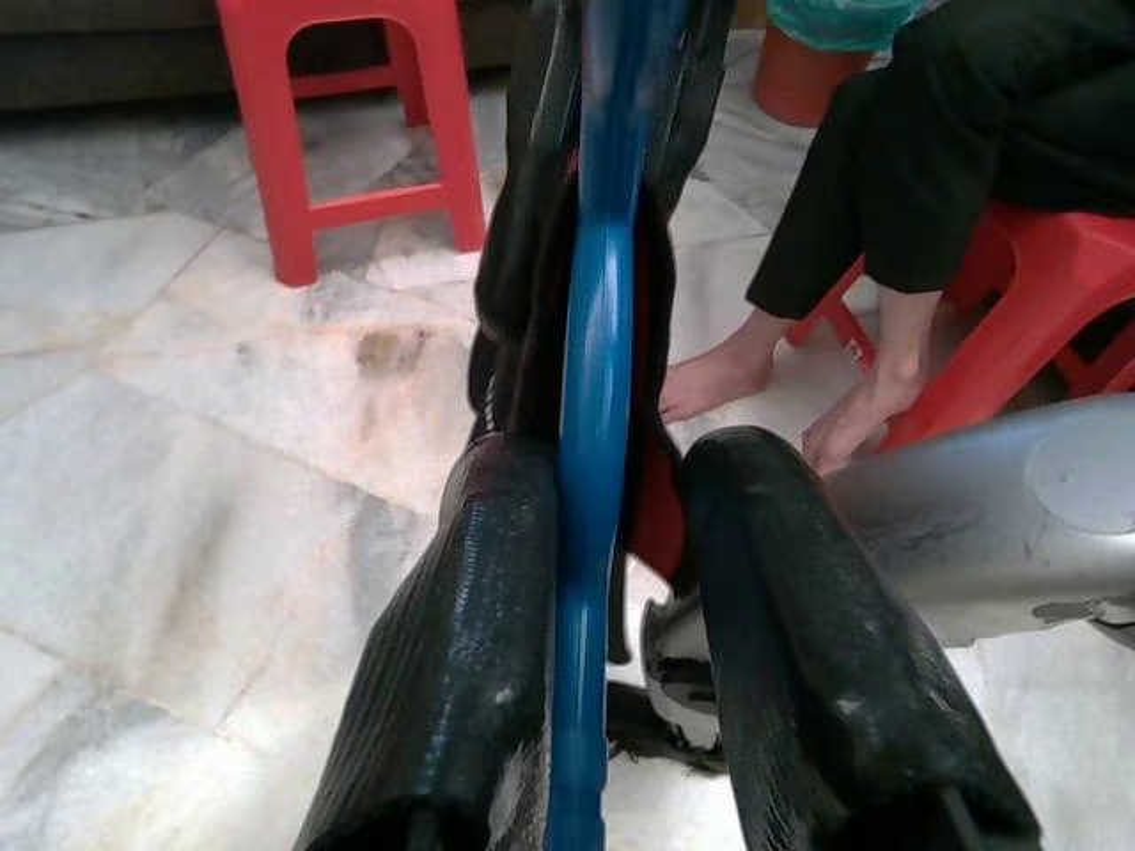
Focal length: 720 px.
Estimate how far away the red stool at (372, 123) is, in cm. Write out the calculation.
True size ≈ 30.1 cm
Opposite edges: (249, 144), (469, 108)
Apparent size = √((469 - 249)² + (144 - 108)²) = 223 px
Depth = focal length × true size / apparent size = 720 × 30.1 / 223 = 97.2 cm
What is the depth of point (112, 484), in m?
0.889
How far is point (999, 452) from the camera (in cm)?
29.3
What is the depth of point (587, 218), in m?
0.099
